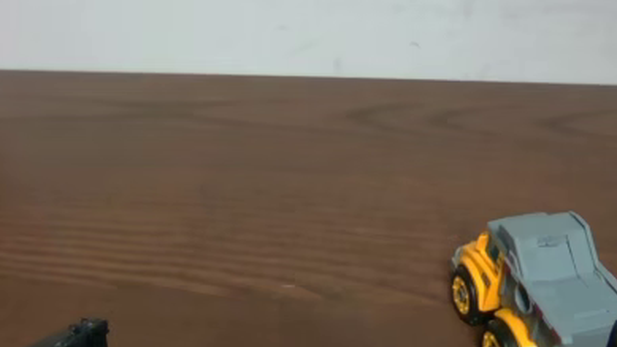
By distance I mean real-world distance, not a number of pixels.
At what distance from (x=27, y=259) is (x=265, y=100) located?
28.8cm

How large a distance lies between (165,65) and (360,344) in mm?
474

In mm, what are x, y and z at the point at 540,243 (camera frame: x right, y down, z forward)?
(116, 35, 250)

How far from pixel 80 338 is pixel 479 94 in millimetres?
538

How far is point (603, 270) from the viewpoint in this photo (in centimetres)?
24.5

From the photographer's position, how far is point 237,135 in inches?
20.28

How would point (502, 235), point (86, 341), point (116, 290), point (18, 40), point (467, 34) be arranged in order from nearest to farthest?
point (86, 341), point (502, 235), point (116, 290), point (467, 34), point (18, 40)

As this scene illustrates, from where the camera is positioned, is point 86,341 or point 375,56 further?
point 375,56

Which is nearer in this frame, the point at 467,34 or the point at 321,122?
the point at 321,122

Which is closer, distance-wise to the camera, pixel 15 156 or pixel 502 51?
pixel 15 156

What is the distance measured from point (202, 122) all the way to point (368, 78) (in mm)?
206

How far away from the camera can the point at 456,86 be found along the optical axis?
58.5cm

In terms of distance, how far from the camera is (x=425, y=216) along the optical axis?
391 mm

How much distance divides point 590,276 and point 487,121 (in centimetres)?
29.2

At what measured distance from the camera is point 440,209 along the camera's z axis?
39.5 centimetres

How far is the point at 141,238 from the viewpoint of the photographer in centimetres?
39.1

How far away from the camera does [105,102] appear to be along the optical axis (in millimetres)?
595

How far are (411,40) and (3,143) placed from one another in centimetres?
43.6

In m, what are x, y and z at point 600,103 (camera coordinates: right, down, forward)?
(0.315, -0.075, 0.529)

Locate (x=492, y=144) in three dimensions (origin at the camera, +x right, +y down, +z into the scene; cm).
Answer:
(17.4, -2.7, 47.3)

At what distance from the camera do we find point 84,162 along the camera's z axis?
486mm

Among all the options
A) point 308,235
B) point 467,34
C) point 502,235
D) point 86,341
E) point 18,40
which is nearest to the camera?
point 86,341

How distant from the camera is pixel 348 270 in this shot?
0.35 metres
